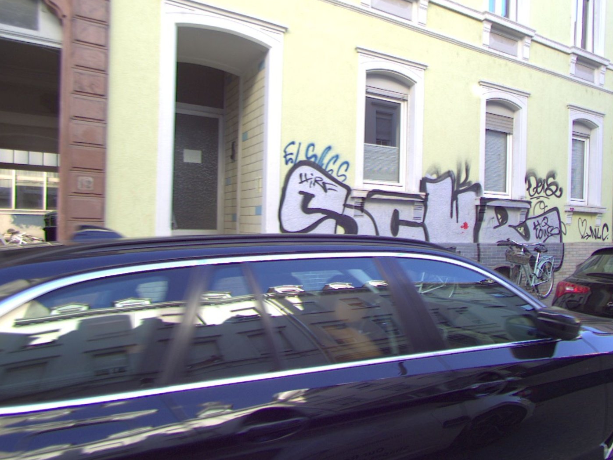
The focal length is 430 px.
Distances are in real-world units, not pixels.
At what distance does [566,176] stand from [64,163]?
30.8 ft

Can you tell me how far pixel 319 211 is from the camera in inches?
248

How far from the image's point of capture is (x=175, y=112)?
291 inches

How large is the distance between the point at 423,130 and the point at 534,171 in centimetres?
305

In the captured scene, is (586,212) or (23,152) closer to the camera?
(586,212)

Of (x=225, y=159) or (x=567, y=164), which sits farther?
(x=567, y=164)

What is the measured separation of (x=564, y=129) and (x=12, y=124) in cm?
1523

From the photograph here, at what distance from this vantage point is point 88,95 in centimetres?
479

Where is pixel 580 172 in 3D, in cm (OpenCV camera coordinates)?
(635, -127, 971)

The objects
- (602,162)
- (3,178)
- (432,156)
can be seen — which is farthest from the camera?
(3,178)

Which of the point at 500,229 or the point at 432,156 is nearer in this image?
the point at 432,156

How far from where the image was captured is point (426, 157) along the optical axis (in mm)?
7182

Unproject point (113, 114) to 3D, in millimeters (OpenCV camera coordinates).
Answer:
(-2166, -1254, 4971)

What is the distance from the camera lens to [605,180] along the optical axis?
9.87 m

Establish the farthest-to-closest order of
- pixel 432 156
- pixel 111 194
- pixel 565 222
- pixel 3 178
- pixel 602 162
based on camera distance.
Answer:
pixel 3 178
pixel 602 162
pixel 565 222
pixel 432 156
pixel 111 194

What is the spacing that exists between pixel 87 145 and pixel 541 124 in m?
8.23

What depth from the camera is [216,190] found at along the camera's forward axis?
304 inches

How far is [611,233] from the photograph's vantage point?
9844 millimetres

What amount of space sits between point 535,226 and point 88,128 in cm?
810

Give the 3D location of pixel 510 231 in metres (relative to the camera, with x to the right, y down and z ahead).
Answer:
(3.96, 0.03, 8.22)

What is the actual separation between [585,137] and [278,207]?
7967 millimetres

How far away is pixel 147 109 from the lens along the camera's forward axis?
5215 millimetres

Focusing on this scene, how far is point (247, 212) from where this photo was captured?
20.4 feet
